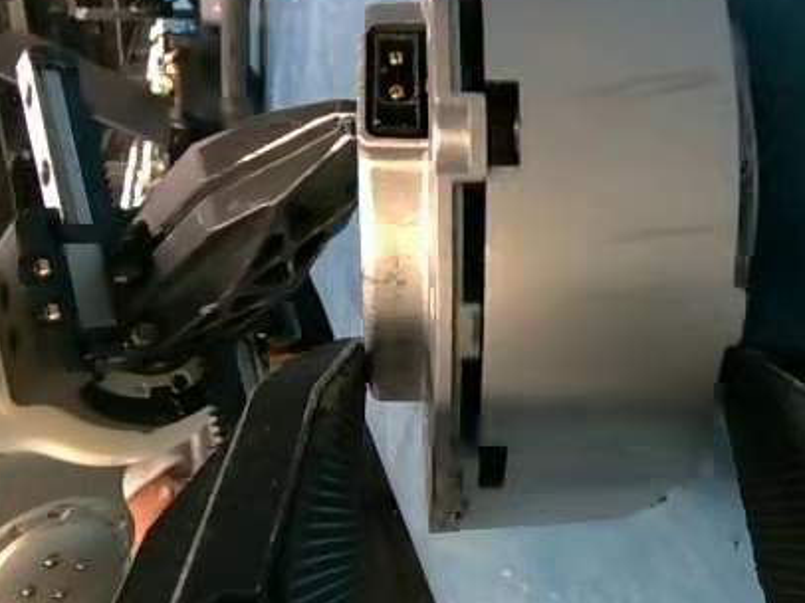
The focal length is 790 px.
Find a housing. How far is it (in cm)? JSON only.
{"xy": [589, 189], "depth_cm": 8.2}
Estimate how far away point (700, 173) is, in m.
0.082
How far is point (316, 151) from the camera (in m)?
0.125
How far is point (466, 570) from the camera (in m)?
0.229
